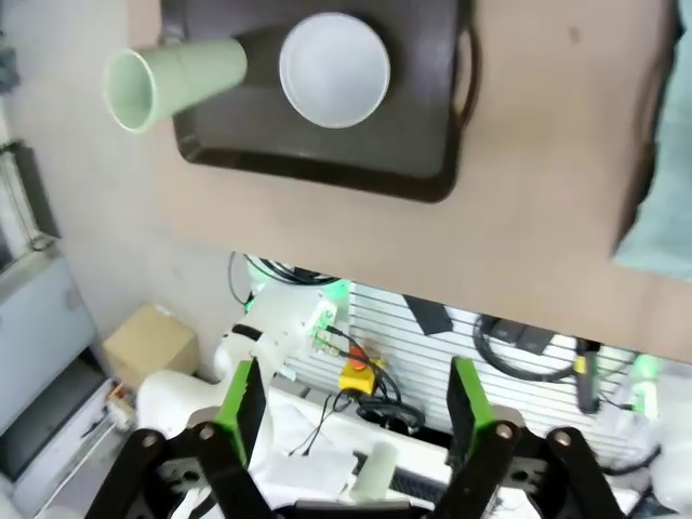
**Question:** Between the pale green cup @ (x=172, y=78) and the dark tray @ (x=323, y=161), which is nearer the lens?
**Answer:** the pale green cup

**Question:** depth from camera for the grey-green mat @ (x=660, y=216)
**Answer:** approx. 315 millimetres

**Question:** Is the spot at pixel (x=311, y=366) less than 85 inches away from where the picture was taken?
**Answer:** yep

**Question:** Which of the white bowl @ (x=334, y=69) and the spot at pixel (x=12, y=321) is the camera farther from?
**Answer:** the spot at pixel (x=12, y=321)

